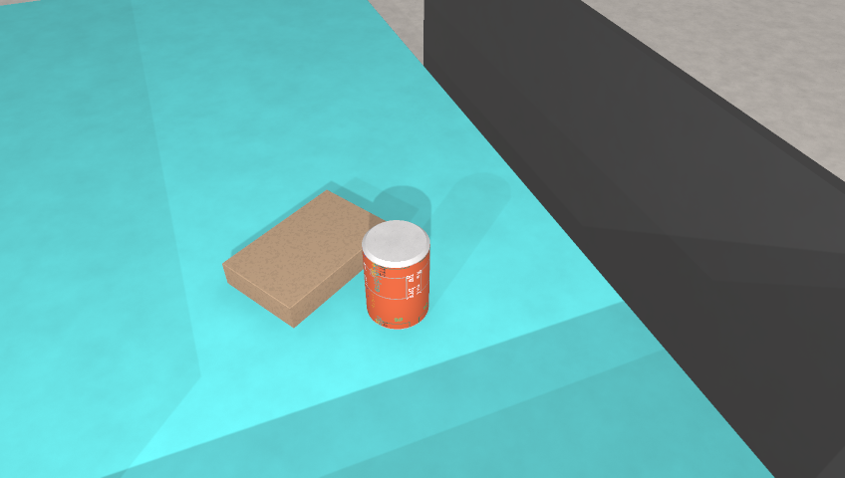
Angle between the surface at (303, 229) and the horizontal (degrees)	0
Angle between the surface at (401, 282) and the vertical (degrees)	0
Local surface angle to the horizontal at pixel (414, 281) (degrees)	90
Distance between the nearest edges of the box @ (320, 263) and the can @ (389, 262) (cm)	3.7
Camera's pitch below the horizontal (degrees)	43
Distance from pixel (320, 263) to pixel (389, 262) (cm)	13.4
